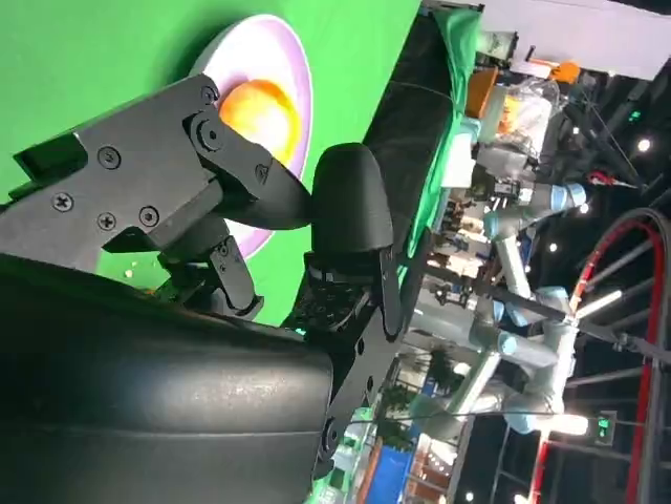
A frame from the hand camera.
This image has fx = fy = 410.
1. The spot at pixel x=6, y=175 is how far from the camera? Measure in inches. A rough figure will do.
In camera coordinates, the spot at pixel x=6, y=175 has a depth of 7 inches.
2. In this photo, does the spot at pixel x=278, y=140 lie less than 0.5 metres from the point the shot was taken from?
yes
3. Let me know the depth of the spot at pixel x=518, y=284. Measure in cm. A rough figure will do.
Relative to the camera, the spot at pixel x=518, y=284 sits at a depth of 121 centimetres.
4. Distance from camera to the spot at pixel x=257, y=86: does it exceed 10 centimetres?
yes
